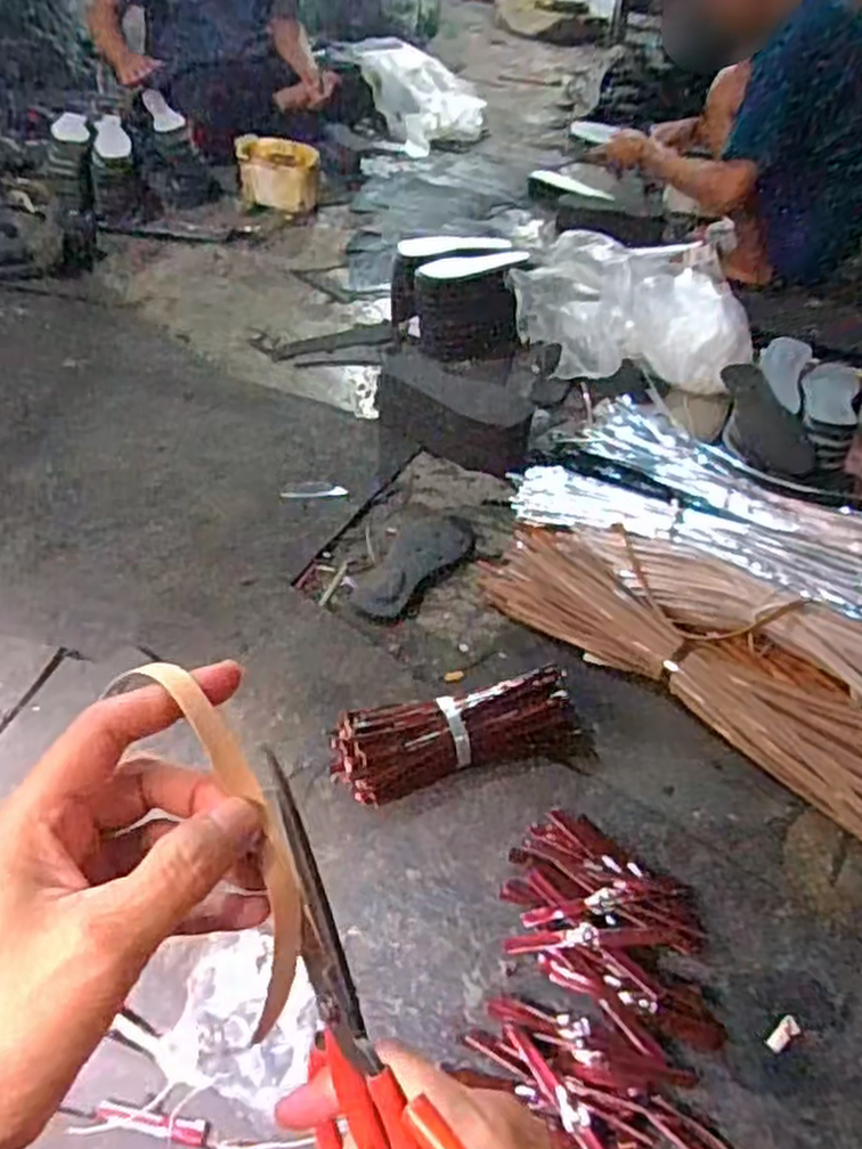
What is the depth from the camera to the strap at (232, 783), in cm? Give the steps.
Opposite edges: (127, 671), (277, 1021)
Real span across the line of sight ≈ 12.9 cm
Apparent span = sqrt((277 - 127)^2 + (1021 - 671)^2) = 381 px
Focal length ≈ 830 px
Distance = focal length * real span / apparent span = 830 * 12.9 / 381 = 28.1 cm
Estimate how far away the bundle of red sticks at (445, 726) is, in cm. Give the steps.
Opposite edges: (331, 766), (574, 706)
Real span across the line of sight ≈ 26.3 cm
Apparent span = sqrt((574 - 331)^2 + (766 - 706)^2) = 250 px
Distance = focal length * real span / apparent span = 830 * 26.3 / 250 = 87.3 cm
